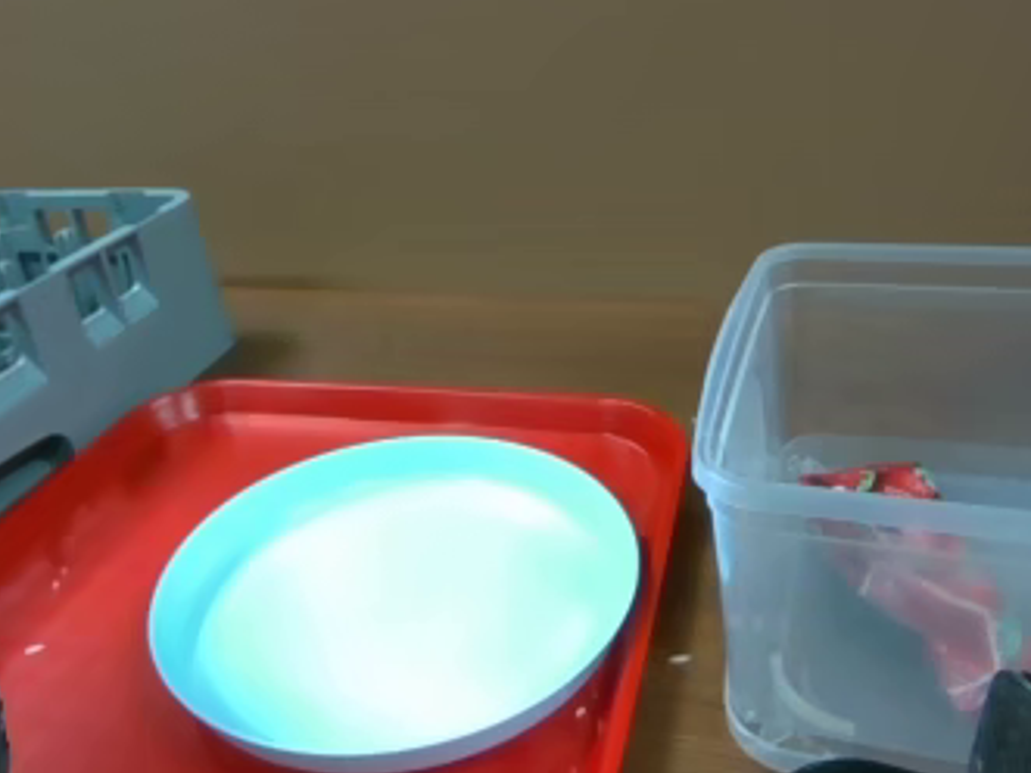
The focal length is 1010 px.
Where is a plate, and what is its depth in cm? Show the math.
Location: (390, 600)
Opposite edges: (151, 606), (630, 606)
Apparent size = 630 - 151 = 479 px
True size ≈ 18.0 cm
Distance from the camera = focal length · true size / apparent size = 1010 · 18.0 / 479 = 38.0 cm
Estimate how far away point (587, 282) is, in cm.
64.6
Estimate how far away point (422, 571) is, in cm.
40.9
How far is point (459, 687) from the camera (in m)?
0.35
